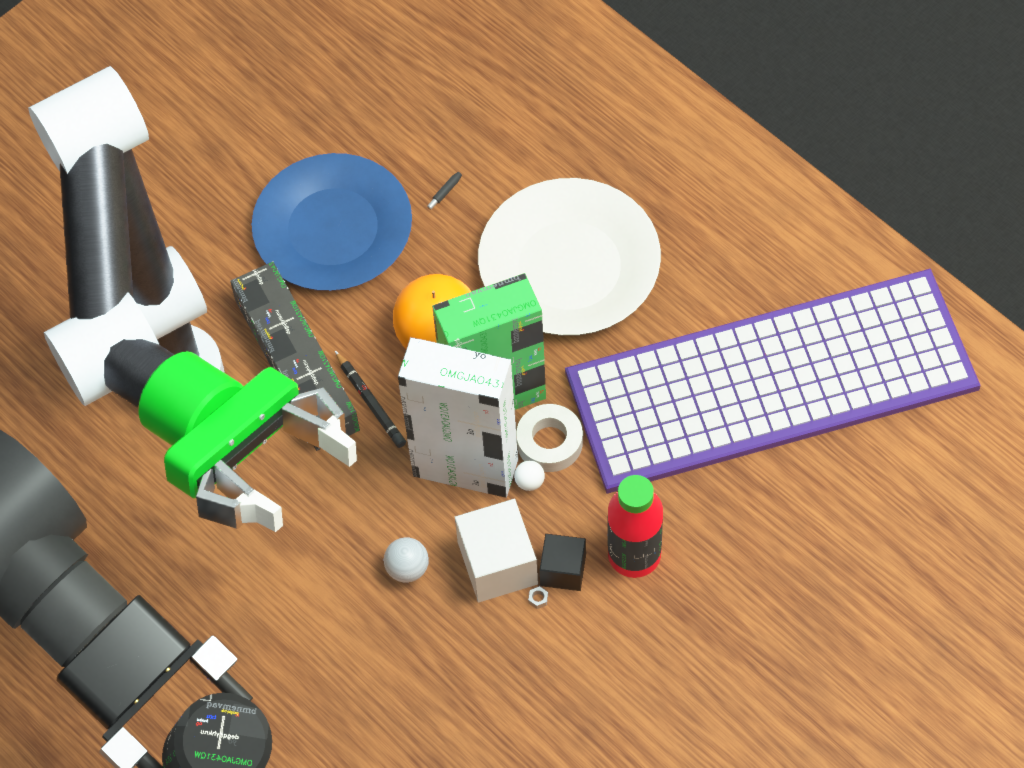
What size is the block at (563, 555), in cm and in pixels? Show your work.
Physical size ≈ 4.7 cm
Endpoints: (559, 588), (566, 536)
Apparent size = √((566 - 559)² + (588 - 536)²) = 52 px
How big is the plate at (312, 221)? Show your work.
Physical size ≈ 15.2 cm
Endpoints: (252, 221), (411, 221)
Apparent size = 411 - 252 = 159 px
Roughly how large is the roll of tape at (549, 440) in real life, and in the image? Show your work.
Physical size ≈ 6.4 cm
Endpoints: (549, 404), (549, 471)
Apparent size = 471 - 404 = 67 px
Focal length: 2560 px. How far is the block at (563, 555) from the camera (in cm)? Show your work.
Depth = focal length × physical size / apparent size = 2560 × 4.7 / 52 = 231.4 cm
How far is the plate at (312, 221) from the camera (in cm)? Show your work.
Depth = focal length × physical size / apparent size = 2560 × 15.2 / 159 = 244.7 cm
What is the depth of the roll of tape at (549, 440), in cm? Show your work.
Depth = focal length × physical size / apparent size = 2560 × 6.4 / 67 = 244.5 cm
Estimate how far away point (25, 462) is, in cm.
194.9
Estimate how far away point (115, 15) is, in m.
2.588
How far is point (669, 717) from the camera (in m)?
2.217
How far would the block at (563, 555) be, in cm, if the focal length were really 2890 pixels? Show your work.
Depth = focal length × physical size / apparent size = 2890 × 4.7 / 52 = 261.2 cm
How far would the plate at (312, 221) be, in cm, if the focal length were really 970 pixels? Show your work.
Depth = focal length × physical size / apparent size = 970 × 15.2 / 159 = 92.7 cm
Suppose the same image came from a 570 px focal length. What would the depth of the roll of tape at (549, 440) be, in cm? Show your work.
Depth = focal length × physical size / apparent size = 570 × 6.4 / 67 = 54.4 cm
